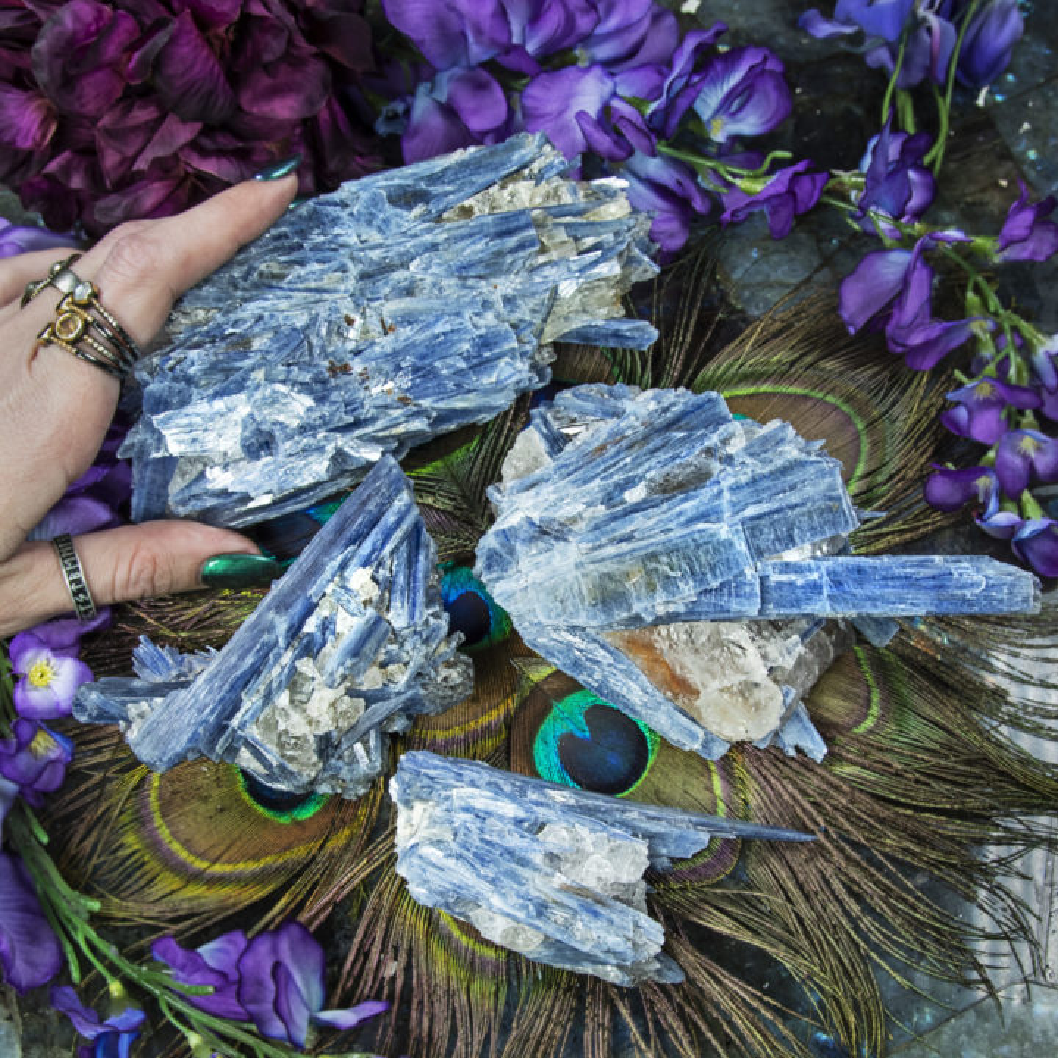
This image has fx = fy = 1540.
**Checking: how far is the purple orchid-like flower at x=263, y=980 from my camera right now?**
36.4 cm.

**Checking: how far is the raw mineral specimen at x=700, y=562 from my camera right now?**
33.9 cm.

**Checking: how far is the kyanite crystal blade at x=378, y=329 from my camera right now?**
37.3 cm.

